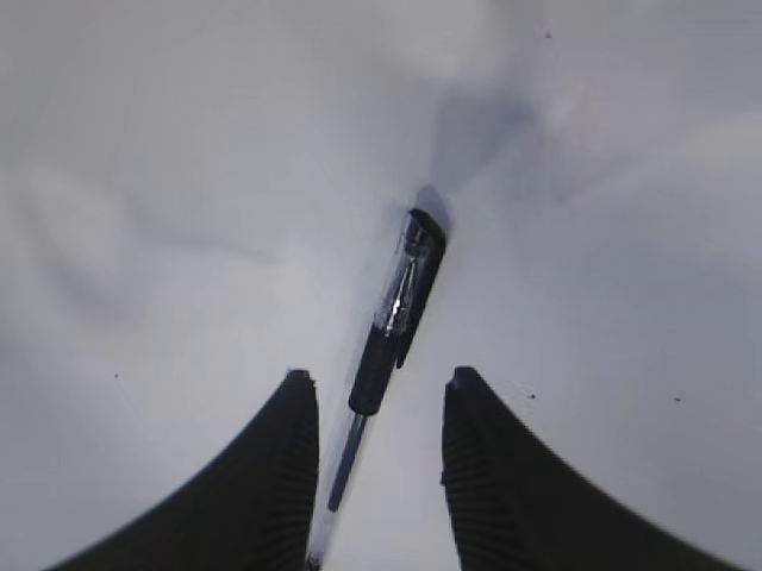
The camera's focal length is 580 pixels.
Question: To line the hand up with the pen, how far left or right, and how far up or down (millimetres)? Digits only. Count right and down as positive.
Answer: [+13, -11]

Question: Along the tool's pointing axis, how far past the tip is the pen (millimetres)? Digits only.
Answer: 48

